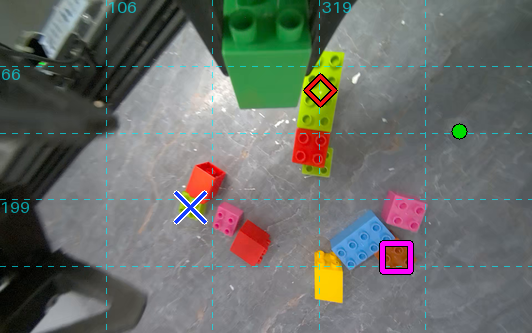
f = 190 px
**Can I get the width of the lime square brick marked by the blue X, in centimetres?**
Approximately 3.6 cm

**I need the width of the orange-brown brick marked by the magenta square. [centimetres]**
Approximately 3.2 cm

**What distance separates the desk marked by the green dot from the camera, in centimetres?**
Approximately 19.5 cm

